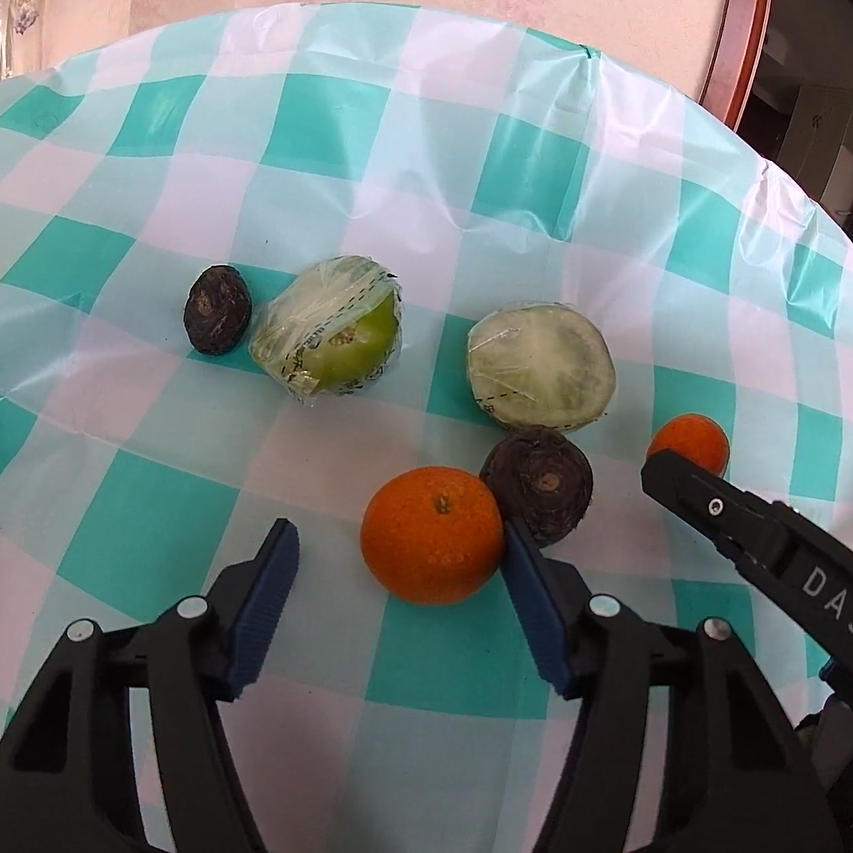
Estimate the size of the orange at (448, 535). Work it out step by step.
Real size ≈ 4.0 cm
Opposite edges: (360, 535), (503, 535)
Size in the image = 503 - 360 = 143 px
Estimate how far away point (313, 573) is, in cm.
12.2
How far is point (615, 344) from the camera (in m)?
0.191
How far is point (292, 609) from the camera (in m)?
0.113
